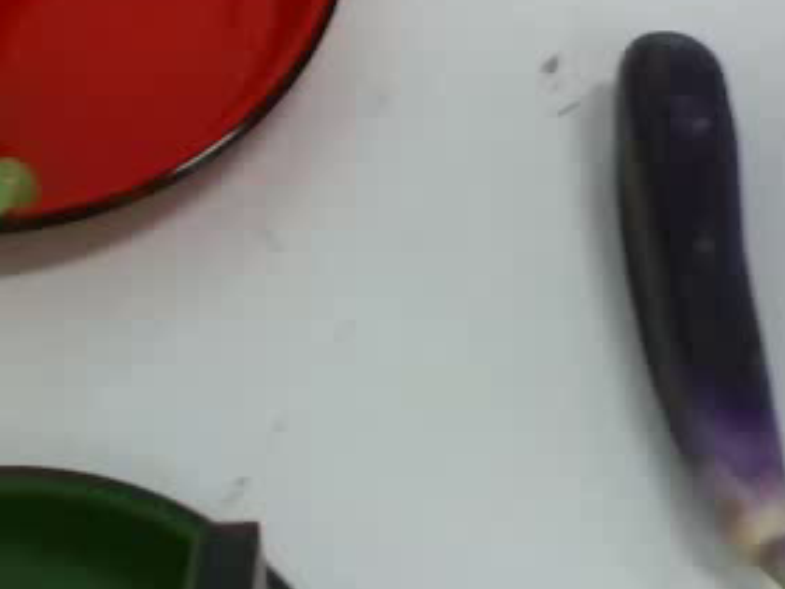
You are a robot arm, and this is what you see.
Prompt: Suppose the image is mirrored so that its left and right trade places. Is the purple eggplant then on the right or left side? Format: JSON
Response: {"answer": "left"}

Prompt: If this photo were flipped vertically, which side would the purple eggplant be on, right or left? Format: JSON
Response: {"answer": "right"}

